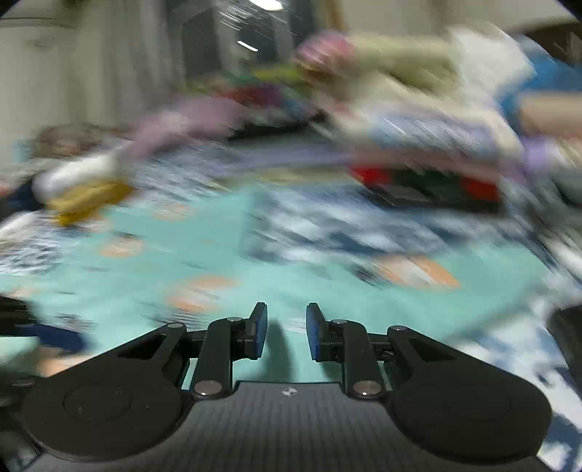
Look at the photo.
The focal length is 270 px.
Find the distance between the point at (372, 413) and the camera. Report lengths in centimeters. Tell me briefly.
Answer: The camera sees the point at (372, 413) at a depth of 4.6 cm.
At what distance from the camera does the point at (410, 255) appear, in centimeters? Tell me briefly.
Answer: The point at (410, 255) is at a depth of 22.9 cm.
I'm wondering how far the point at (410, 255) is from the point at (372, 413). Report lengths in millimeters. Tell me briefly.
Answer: As the crow flies, the point at (372, 413) to the point at (410, 255) is 207 mm.
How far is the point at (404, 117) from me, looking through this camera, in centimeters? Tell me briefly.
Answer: The camera is separated from the point at (404, 117) by 25.5 cm.
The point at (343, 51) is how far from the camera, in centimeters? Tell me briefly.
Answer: The point at (343, 51) appears at a camera distance of 59.9 cm.
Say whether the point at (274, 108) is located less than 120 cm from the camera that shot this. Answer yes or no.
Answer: No.
